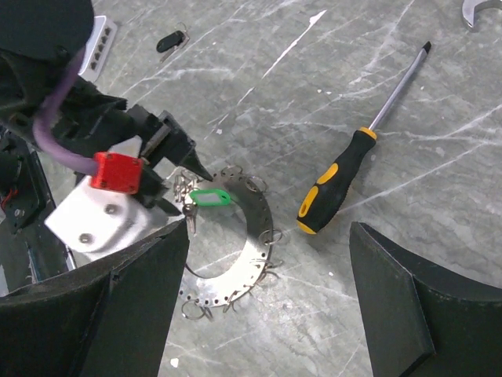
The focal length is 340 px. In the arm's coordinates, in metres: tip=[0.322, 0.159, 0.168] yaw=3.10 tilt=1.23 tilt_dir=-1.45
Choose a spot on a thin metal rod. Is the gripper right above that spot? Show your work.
Thin metal rod: pixel (422, 54)
Going straight down, the gripper lands at: (355, 264)
Gap right in the image ≈ 0.076 m
Gap up in the image ≈ 0.178 m
Image right, in the arm's axes = (cos(yaw), sin(yaw)) = (cos(3.10), sin(3.10)) = (-0.999, 0.042)
Image up, in the arm's axes = (-sin(yaw), cos(yaw)) = (-0.042, -0.999)
Move = gap right * image right + gap up * image up = 0.076 * (-0.999, 0.042) + 0.178 * (-0.042, -0.999) = (-0.083, -0.175) m
Target = tip + move = (0.322, 0.159) + (-0.083, -0.175) = (0.239, -0.016) m
Distance to move = sqrt((-0.083)^2 + (-0.175)^2) = 0.194 m
Lined up (within 0.02 m)? 0.194 >= 0.02, so no
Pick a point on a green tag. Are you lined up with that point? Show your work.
Green tag: pixel (208, 198)
Going straight down, the gripper lands at: (355, 264)
Gap right in the image ≈ -0.149 m
Gap up in the image ≈ 0.073 m
Image right, in the arm's axes = (cos(yaw), sin(yaw)) = (cos(3.10), sin(3.10)) = (-0.999, 0.042)
Image up, in the arm's axes = (-sin(yaw), cos(yaw)) = (-0.042, -0.999)
Move = gap right * image right + gap up * image up = -0.149 * (-0.999, 0.042) + 0.073 * (-0.042, -0.999) = (0.146, -0.079) m
Target = tip + move = (0.322, 0.159) + (0.146, -0.079) = (0.468, 0.080) m
Distance to move = sqrt(0.146^2 + (-0.079)^2) = 0.166 m
Lined up (within 0.02 m)? 0.166 >= 0.02, so no
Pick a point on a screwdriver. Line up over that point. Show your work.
Screwdriver: pixel (325, 196)
Going straight down, the gripper lands at: (355, 264)
Gap right in the image ≈ -0.014 m
Gap up in the image ≈ 0.052 m
Image right, in the arm's axes = (cos(yaw), sin(yaw)) = (cos(3.10), sin(3.10)) = (-0.999, 0.042)
Image up, in the arm's axes = (-sin(yaw), cos(yaw)) = (-0.042, -0.999)
Move = gap right * image right + gap up * image up = -0.014 * (-0.999, 0.042) + 0.052 * (-0.042, -0.999) = (0.012, -0.053) m
Target = tip + move = (0.322, 0.159) + (0.012, -0.053) = (0.334, 0.106) m
Distance to move = sqrt(0.012^2 + (-0.053)^2) = 0.054 m
Already lined up (within 0.02 m)? 0.054 >= 0.02, so no
